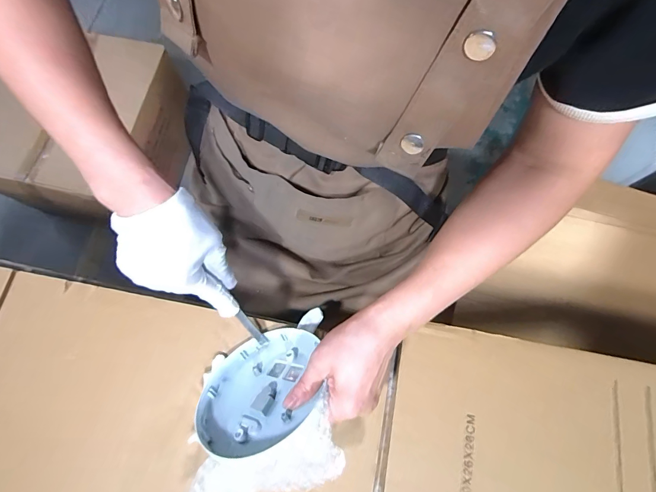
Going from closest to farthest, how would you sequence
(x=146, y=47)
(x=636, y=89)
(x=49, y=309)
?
1. (x=636, y=89)
2. (x=49, y=309)
3. (x=146, y=47)

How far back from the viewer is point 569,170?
283 millimetres

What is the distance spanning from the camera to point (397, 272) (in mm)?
462

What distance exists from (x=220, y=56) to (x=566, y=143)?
0.268m

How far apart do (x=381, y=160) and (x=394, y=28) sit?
0.266 ft

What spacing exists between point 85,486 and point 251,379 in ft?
0.633

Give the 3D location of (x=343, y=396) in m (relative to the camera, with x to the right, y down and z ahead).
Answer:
(0.012, 0.124, 0.288)

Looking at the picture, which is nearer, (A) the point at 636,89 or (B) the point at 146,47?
(A) the point at 636,89

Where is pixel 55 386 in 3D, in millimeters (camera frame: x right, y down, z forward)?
(-305, 157, 393)

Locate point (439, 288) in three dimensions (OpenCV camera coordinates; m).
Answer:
(0.097, 0.037, 0.306)

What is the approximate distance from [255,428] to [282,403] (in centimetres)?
3.1

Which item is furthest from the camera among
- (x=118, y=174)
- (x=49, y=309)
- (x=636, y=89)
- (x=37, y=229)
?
(x=37, y=229)

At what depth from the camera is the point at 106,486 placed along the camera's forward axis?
352mm

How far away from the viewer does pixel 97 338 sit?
41.0cm

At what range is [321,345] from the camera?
0.309 meters

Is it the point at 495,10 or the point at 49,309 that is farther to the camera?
the point at 49,309

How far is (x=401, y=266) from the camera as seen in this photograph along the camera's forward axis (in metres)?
0.462

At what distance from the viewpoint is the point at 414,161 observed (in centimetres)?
23.2

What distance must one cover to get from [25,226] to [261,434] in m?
1.549

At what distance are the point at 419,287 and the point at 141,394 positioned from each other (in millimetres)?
329

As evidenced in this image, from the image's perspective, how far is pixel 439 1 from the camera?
161 mm

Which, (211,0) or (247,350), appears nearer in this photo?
(211,0)

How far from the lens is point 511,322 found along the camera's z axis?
0.735m
